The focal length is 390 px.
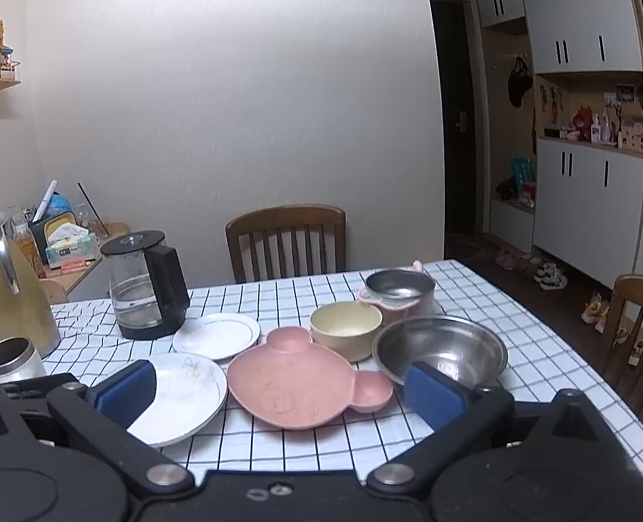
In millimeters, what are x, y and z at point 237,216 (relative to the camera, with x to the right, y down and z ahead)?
(-325, -175, 1459)

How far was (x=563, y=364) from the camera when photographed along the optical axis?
508 millimetres

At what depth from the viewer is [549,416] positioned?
2.88 inches

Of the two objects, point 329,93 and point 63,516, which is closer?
point 63,516

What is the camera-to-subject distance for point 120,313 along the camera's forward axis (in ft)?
2.123

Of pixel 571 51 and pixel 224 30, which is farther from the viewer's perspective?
pixel 571 51

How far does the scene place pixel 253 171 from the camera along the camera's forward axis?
55.57 inches

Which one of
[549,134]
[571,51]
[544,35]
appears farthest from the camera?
[549,134]

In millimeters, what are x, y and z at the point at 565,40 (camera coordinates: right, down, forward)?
(1593, -1404, 1783)

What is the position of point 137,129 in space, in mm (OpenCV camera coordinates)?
(-682, -505, 1276)

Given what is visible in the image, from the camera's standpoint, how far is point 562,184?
220.7cm

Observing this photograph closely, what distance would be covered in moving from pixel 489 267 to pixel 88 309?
2692 mm

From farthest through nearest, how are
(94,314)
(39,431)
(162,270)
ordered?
(94,314) → (162,270) → (39,431)

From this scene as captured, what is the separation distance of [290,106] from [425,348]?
109.1cm

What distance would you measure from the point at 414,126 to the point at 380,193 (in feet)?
1.007

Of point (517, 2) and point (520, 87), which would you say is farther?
point (520, 87)

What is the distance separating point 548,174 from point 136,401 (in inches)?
112.55

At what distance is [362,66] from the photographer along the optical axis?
134.1cm

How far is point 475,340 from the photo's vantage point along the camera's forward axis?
0.541 metres

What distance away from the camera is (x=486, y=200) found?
3.219 m

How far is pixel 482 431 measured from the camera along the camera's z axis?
7.2 cm

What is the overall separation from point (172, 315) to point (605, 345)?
3.445 feet

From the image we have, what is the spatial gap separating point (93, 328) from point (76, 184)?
0.888 meters
